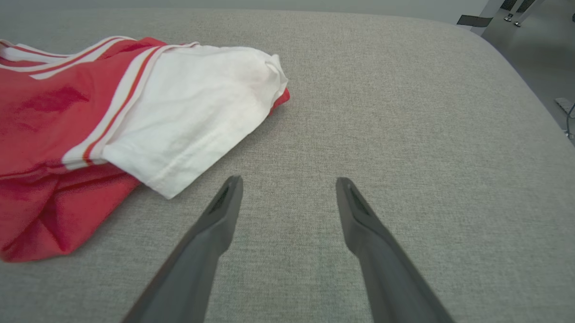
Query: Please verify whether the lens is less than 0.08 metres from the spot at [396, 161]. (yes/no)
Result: No.
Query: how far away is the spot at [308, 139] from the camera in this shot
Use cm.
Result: I'd say 18.0 centimetres.
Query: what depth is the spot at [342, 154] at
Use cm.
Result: Approximately 17.5 centimetres.
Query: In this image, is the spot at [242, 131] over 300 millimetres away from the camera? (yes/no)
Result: No.
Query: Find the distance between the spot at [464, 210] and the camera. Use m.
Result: Around 0.158 metres.
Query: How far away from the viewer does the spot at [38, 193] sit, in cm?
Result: 12.1 centimetres or so.
